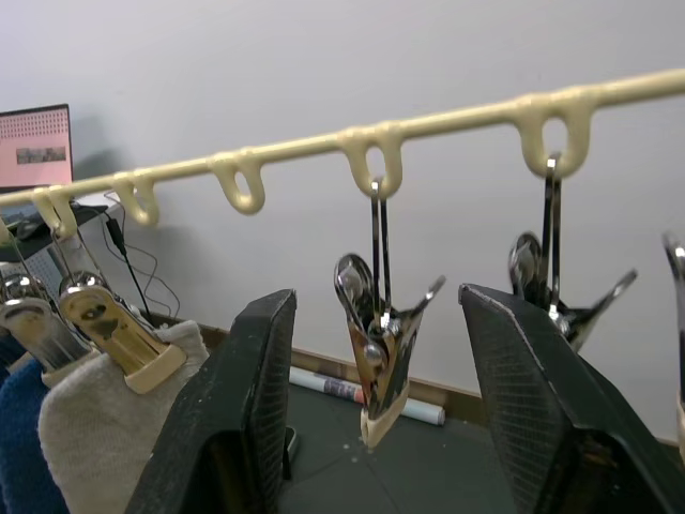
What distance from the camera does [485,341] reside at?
3.64 inches

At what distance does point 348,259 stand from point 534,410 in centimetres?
10.8

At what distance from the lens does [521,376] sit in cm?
7.2

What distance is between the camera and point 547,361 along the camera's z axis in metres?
0.068

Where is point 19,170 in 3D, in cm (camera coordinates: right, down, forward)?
(-82.2, -21.1, 105.5)

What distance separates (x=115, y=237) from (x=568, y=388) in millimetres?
1026

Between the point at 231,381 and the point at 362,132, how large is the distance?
0.317 feet

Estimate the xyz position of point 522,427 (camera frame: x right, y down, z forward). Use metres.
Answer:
(0.031, 0.030, 0.071)

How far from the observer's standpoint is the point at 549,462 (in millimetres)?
64

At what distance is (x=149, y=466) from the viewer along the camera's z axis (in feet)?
0.200

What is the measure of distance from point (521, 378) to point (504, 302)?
0.018 meters

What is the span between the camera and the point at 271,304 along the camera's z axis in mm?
92

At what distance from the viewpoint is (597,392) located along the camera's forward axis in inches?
2.47

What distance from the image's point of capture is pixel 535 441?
0.220 ft

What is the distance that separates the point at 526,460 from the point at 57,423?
159 mm

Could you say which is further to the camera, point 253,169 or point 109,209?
point 109,209

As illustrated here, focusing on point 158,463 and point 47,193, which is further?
point 47,193

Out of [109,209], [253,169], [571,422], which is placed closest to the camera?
[571,422]

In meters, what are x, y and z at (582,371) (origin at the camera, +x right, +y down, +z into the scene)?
(0.038, 0.019, 0.066)

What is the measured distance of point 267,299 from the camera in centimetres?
9.7

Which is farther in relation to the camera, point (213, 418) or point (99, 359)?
point (99, 359)

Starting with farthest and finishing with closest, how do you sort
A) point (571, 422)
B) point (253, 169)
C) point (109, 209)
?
point (109, 209), point (253, 169), point (571, 422)

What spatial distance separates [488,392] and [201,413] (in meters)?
0.059
